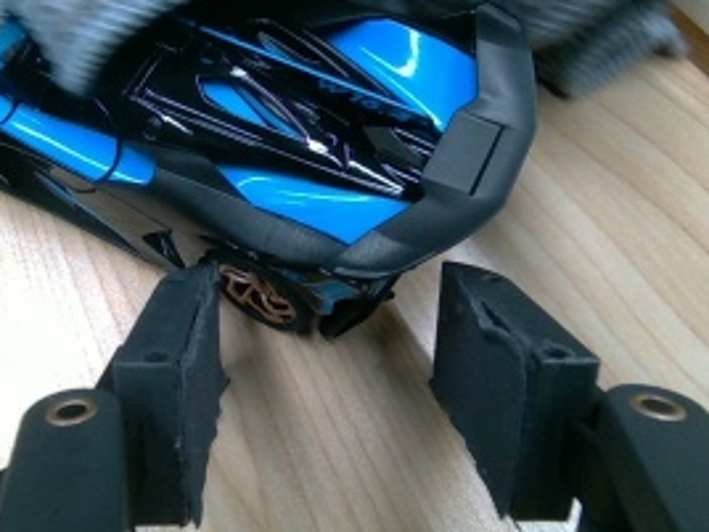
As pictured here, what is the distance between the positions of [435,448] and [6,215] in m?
0.10

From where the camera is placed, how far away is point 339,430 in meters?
0.11

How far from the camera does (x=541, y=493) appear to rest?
7.4cm

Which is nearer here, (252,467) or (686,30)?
(252,467)

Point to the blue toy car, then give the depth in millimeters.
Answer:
(210,136), 86 millimeters

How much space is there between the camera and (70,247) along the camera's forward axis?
117mm

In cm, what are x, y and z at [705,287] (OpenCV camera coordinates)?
(7.3, 0.4, 13.1)

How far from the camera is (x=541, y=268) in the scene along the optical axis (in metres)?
0.13

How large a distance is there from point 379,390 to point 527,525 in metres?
0.03

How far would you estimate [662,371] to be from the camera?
4.73 inches

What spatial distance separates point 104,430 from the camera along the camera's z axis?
58 mm

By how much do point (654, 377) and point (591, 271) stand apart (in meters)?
0.02

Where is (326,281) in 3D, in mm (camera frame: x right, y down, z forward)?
(-4, 2, 85)

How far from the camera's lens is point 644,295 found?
12.8cm

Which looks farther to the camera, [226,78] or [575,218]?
[575,218]

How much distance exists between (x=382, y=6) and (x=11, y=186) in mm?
85

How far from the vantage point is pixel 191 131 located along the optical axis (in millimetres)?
87

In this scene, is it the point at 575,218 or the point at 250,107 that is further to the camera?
the point at 575,218
